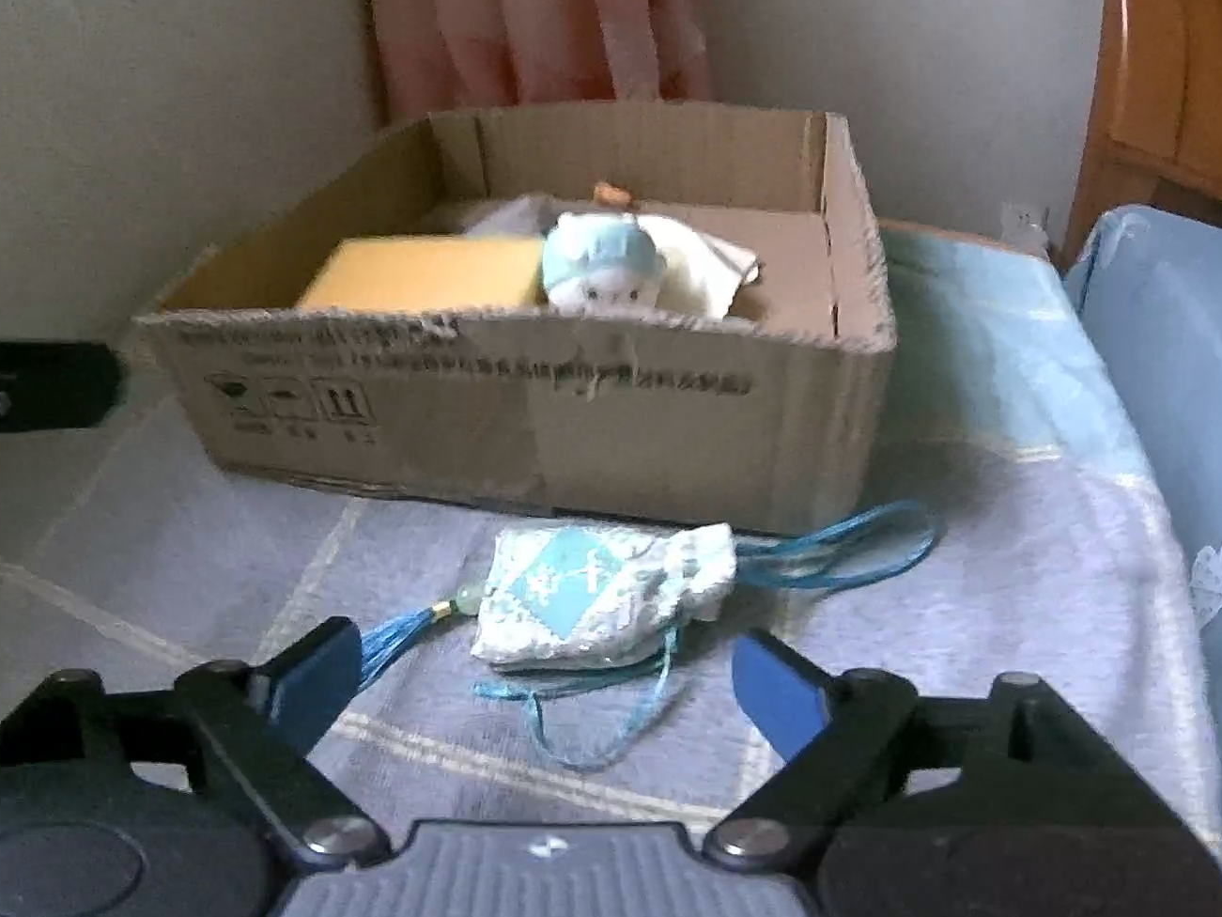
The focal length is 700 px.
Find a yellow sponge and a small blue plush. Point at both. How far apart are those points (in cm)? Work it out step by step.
Yellow sponge: at (371, 273), depth ~ 28.9 cm
Small blue plush: at (600, 260), depth ~ 25.4 cm
Difference across the image ~ 9.6 cm
Depth difference = 28.9 - 25.4 = 3.5 cm
Straight-line distance = sqrt(difference across the image**2 + depth difference**2) = sqrt(9.6**2 + 3.5**2) = 10.2 cm
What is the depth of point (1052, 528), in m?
0.206
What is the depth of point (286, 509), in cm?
26.7
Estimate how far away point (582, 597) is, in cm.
19.9
